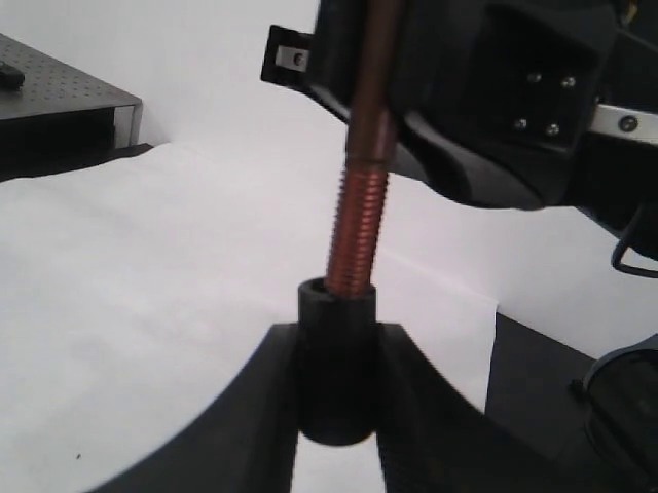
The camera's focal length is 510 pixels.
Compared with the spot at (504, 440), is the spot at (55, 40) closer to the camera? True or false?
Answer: false
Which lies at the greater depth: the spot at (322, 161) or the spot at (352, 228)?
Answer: spot at (322, 161)
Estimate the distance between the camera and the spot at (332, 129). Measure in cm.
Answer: 73.1
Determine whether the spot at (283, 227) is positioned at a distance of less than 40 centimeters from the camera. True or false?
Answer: false
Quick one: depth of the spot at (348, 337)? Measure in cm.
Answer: 10.2
